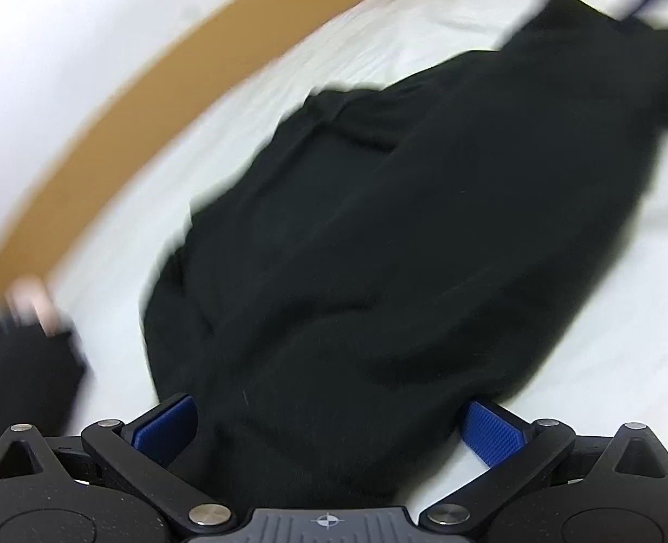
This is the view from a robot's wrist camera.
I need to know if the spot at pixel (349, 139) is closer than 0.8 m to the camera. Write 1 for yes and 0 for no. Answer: 1
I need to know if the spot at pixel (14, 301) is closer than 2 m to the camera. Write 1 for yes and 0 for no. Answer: 1
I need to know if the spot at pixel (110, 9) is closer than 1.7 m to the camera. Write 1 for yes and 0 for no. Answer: 1
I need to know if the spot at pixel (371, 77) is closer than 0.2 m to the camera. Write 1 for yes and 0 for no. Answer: 0
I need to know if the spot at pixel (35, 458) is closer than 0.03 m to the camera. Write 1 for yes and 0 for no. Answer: 0
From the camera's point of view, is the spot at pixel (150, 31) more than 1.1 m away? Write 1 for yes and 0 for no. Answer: 0
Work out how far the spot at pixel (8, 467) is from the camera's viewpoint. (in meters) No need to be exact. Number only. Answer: 0.06
